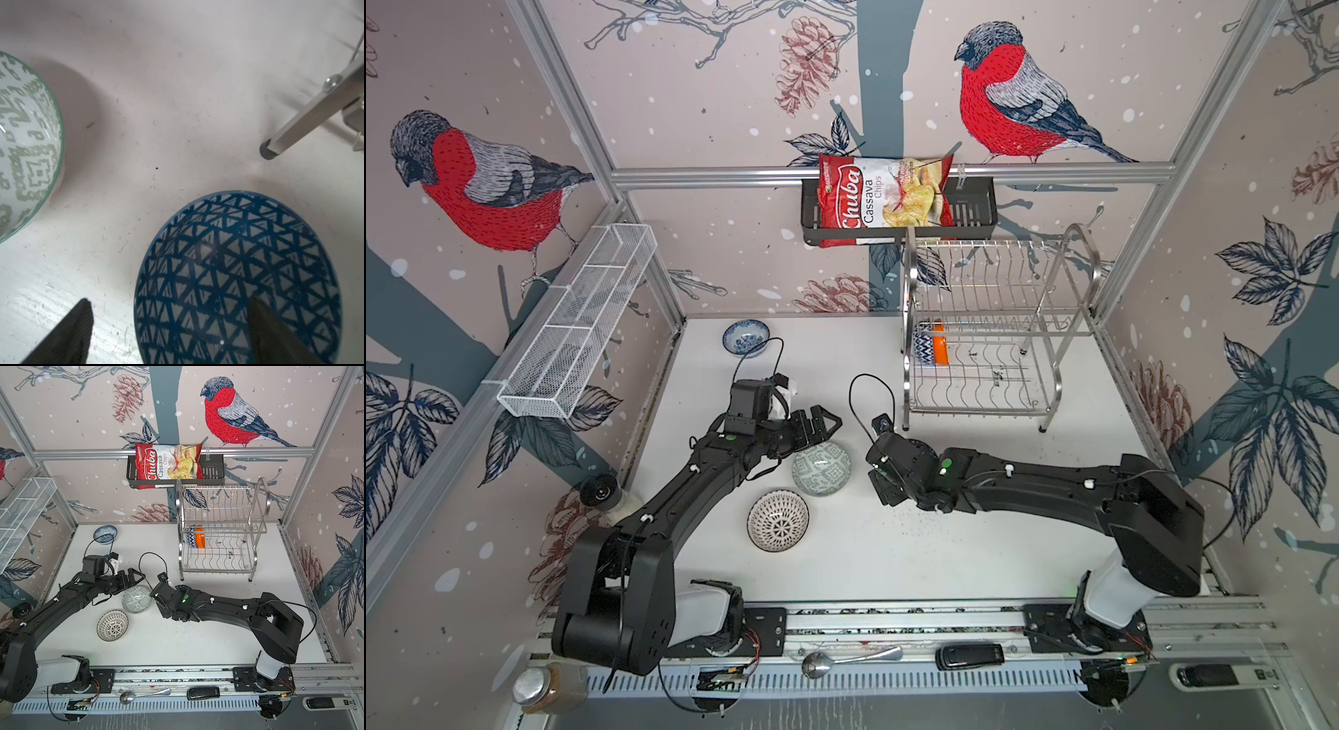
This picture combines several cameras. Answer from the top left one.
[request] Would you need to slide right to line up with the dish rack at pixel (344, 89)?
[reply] Yes.
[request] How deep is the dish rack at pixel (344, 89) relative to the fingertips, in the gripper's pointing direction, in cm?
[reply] Close to 5.9 centimetres.
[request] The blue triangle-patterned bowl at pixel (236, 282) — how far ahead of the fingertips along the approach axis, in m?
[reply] The blue triangle-patterned bowl at pixel (236, 282): 0.055 metres.
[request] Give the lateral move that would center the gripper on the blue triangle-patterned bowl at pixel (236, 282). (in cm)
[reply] Estimate: 5.3 centimetres to the right.
